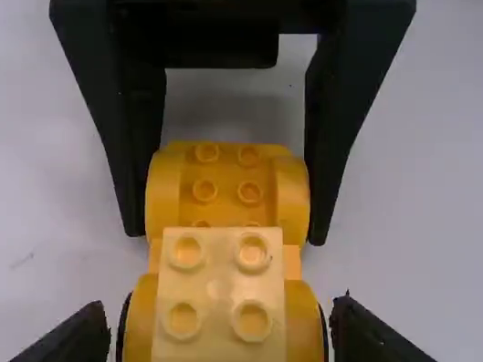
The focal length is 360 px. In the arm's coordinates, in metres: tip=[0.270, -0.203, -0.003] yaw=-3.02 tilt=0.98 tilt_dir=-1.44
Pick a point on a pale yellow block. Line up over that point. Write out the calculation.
Pale yellow block: pixel (219, 318)
Where the gripper would land: (220, 319)
Error right in the image ~ 0.000 m
Error up in the image ~ 0.000 m
Image right, in the arm's axes = (cos(yaw), sin(yaw)) = (cos(-3.02), sin(-3.02)) = (-0.993, -0.121)
Image up, in the arm's axes = (-sin(yaw), cos(yaw)) = (0.121, -0.993)
Move = error right * image right + error up * image up = 0.000 * (-0.993, -0.121) + 0.000 * (0.121, -0.993) = (0.000, 0.000) m
Target = tip + move = (0.270, -0.203) + (0.000, 0.000) = (0.270, -0.203) m
Length of the move = sqrt(0.000**2 + 0.000**2) = 0.000 m
Already lined up (within 0.02 m)? 0.000 < 0.02, so yes
